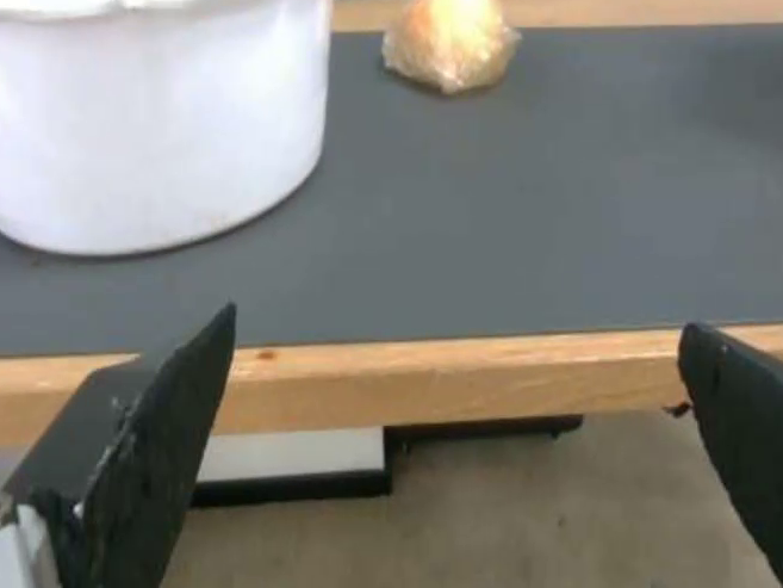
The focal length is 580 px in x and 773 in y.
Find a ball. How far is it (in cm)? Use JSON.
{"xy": [451, 30], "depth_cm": 41.8}
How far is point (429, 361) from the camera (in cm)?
24.5
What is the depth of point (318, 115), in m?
0.336
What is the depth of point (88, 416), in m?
0.090
